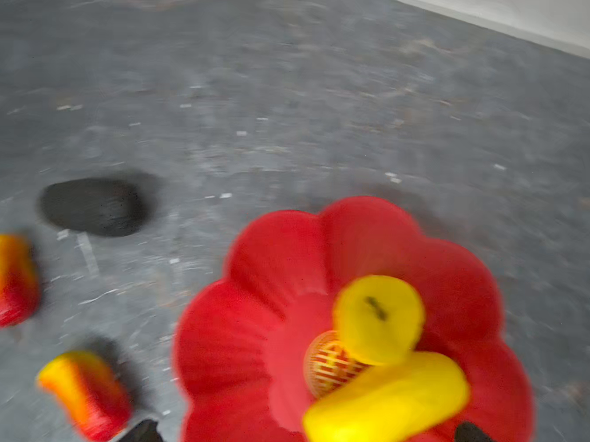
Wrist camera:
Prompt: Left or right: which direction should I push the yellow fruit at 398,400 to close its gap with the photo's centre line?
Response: Left

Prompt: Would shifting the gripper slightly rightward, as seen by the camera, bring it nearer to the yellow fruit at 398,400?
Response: Yes

